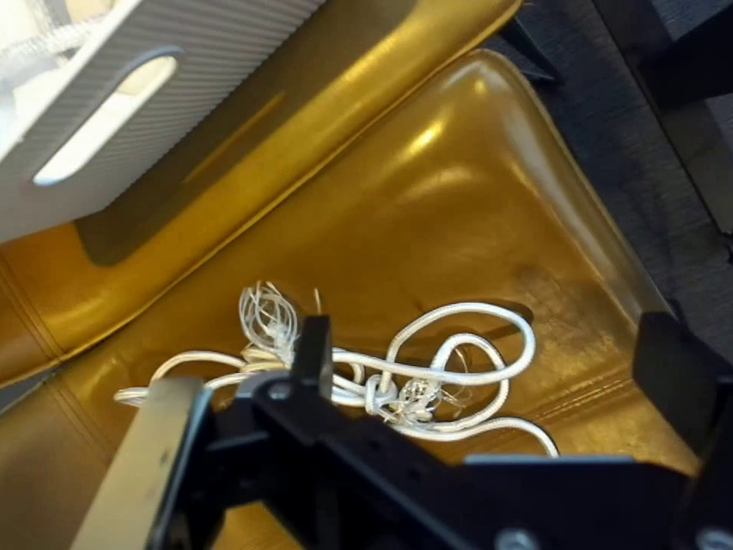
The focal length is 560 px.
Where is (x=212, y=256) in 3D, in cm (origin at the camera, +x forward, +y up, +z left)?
(40.5, 1.3, 11.0)

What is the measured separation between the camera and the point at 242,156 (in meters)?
0.372

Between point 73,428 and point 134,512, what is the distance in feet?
1.348

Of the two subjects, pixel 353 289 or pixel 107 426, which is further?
pixel 107 426

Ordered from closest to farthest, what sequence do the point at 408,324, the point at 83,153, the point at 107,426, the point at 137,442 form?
1. the point at 137,442
2. the point at 83,153
3. the point at 408,324
4. the point at 107,426

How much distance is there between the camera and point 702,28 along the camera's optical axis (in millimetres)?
582

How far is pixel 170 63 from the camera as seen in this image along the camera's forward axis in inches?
11.32

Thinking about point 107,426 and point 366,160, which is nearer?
point 366,160

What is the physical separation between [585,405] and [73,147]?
34.7 cm

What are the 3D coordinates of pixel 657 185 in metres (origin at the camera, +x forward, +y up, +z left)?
(0.991, 0.162, -0.525)

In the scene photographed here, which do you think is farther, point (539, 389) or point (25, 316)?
point (25, 316)

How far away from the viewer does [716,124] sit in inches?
35.51

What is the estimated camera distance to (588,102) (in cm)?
99.3

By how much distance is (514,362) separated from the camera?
35.9cm

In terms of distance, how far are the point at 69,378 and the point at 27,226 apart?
0.471ft

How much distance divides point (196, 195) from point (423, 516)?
13.78 inches

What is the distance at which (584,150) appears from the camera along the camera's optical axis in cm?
101.3

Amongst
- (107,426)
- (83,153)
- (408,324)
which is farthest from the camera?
(107,426)

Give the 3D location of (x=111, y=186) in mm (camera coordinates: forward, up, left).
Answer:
(387, 60, 173)

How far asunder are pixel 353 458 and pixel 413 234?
27.7cm

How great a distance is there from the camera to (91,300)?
1.413 ft

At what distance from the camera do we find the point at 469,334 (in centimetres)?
36.3

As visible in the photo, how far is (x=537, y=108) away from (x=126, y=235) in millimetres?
298
